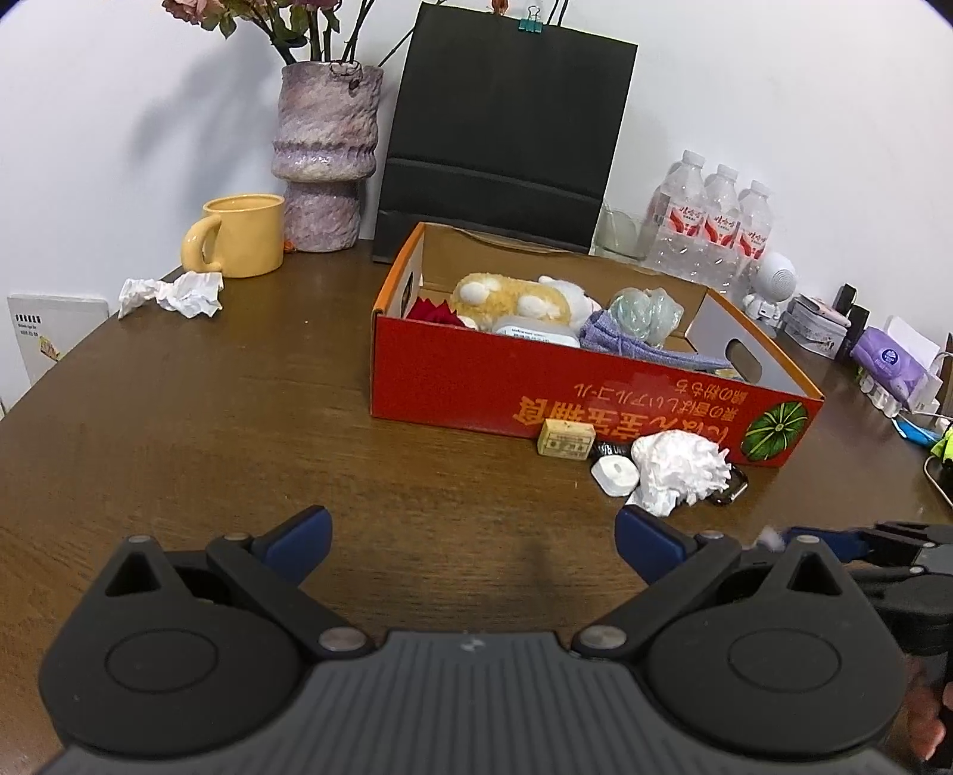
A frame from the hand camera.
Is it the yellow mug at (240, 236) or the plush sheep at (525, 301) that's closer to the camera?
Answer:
The plush sheep, it seems.
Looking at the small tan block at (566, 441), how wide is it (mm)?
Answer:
That'd be about 24 mm.
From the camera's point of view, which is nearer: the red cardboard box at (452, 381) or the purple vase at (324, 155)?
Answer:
It's the red cardboard box.
